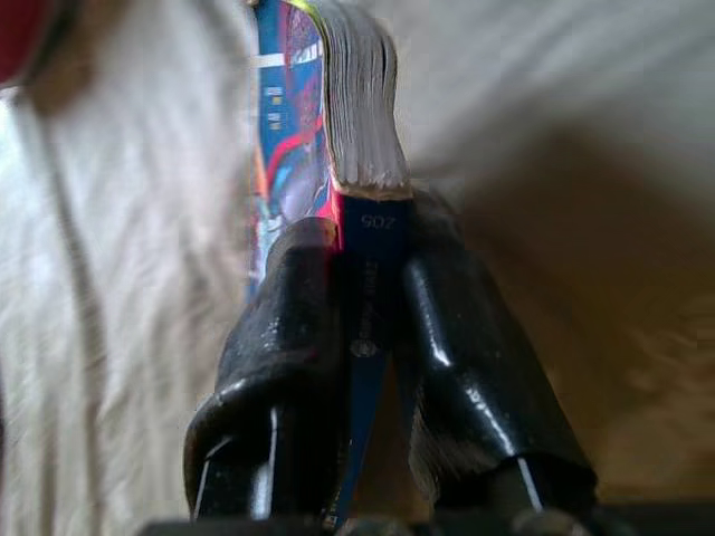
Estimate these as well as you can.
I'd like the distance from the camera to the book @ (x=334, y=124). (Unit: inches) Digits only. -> 3.0
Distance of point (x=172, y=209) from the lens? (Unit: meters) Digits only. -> 0.349
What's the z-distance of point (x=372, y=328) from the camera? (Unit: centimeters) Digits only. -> 7.8
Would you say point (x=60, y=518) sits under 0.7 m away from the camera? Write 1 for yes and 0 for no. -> 1
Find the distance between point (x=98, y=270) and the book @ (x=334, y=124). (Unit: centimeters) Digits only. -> 42.5
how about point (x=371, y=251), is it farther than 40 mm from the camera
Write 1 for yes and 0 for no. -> 1
